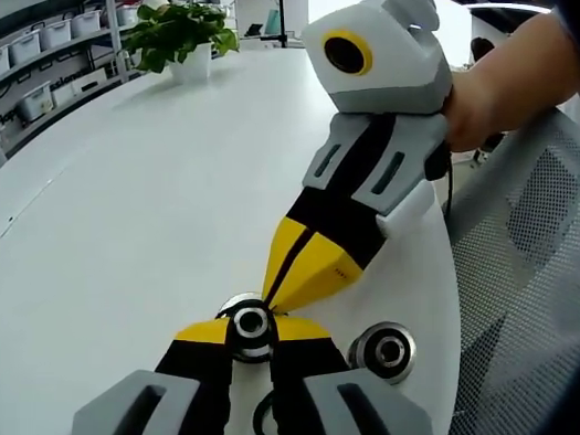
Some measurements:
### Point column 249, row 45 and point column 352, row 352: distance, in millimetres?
I'd say 2105 millimetres.

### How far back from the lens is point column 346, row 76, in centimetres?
10.9 centimetres.

